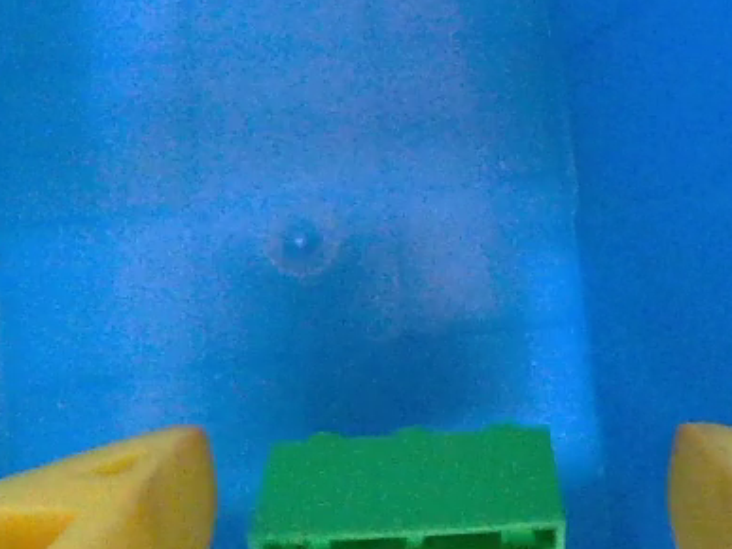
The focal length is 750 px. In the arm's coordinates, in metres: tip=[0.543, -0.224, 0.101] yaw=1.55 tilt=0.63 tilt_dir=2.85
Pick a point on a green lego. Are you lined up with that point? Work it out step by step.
Green lego: pixel (413, 532)
Where the gripper would land if lowered straight down: (435, 460)
Gap right in the picture ≈ -0.003 m
Gap up in the picture ≈ -0.007 m
Picture right, in the arm's axes = (cos(yaw), sin(yaw)) = (cos(1.55), sin(1.55)) = (0.021, 1.000)
Picture up, in the arm's axes = (-sin(yaw), cos(yaw)) = (-1.000, 0.021)
Move = gap right × picture right + gap up × picture up = -0.003 × (0.021, 1.000) + (-0.007) × (-1.000, 0.021) = (0.007, -0.003) m
Goal = tip + move = (0.543, -0.224) + (0.007, -0.003) = (0.550, -0.227) m
Distance to move = √(0.007² + (-0.003)²) = 0.008 m
Lined up (within 0.02 m)? 0.008 < 0.02, so yes
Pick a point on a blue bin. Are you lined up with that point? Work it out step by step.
Blue bin: pixel (358, 78)
Where the gripper would land if lowered straight down: (435, 460)
Gap right in the picture ≈ -0.004 m
Gap up in the picture ≈ 0.069 m
Picture right, in the arm's axes = (cos(yaw), sin(yaw)) = (cos(1.55), sin(1.55)) = (0.021, 1.000)
Picture up, in the arm's axes = (-sin(yaw), cos(yaw)) = (-1.000, 0.021)
Move = gap right × picture right + gap up × picture up = -0.004 × (0.021, 1.000) + 0.069 × (-1.000, 0.021) = (-0.069, -0.003) m
Goal = tip + move = (0.543, -0.224) + (-0.069, -0.003) = (0.474, -0.227) m
Distance to move = √((-0.069)² + (-0.003)²) = 0.069 m
Lined up (within 0.02 m)? 0.069 ≥ 0.02, so no
